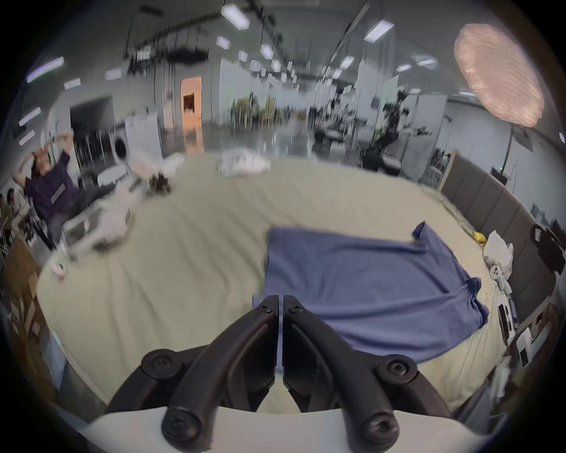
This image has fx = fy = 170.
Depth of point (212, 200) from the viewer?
48.3 cm.
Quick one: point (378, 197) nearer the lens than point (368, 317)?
No.
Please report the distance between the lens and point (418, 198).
69.8 cm.
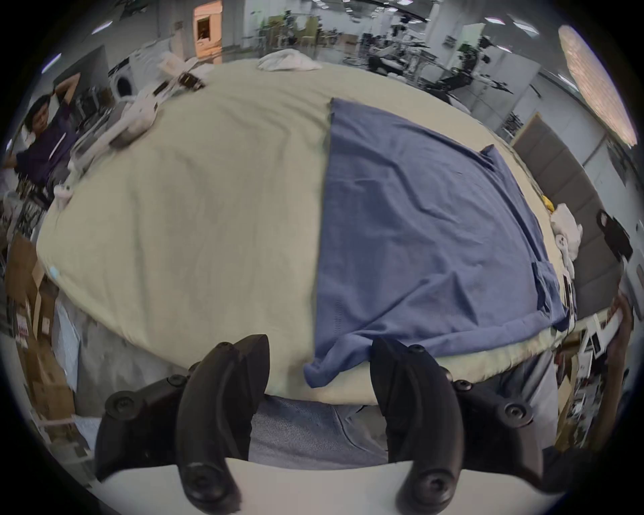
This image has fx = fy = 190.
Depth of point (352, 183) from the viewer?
21.4 cm.
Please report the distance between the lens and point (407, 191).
22.6 cm.
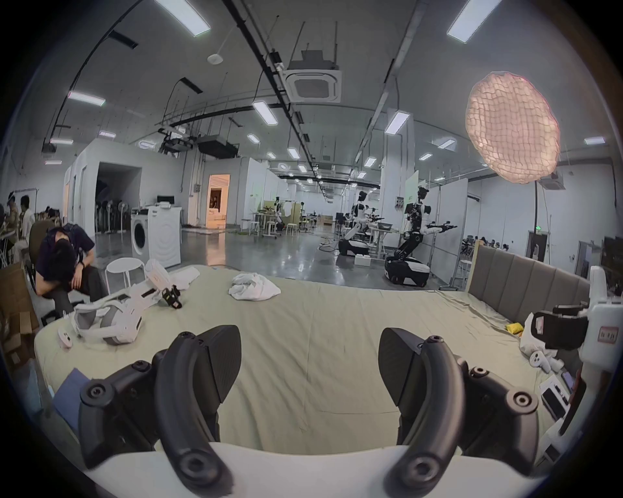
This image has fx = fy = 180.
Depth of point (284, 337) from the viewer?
53.7 cm.
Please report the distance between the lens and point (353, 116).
534.0 cm.
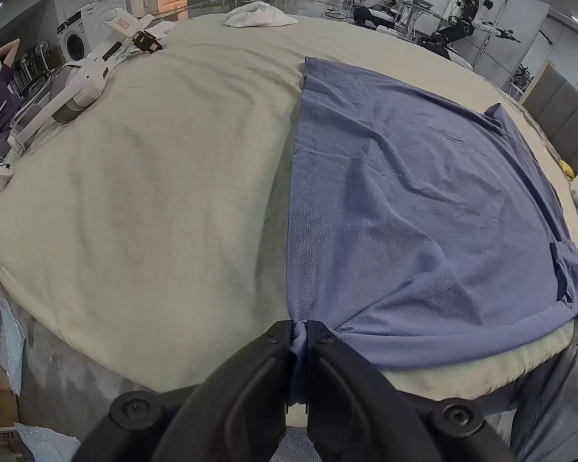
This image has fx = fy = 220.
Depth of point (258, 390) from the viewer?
6.4 cm.
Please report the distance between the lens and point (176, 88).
27.3 cm.
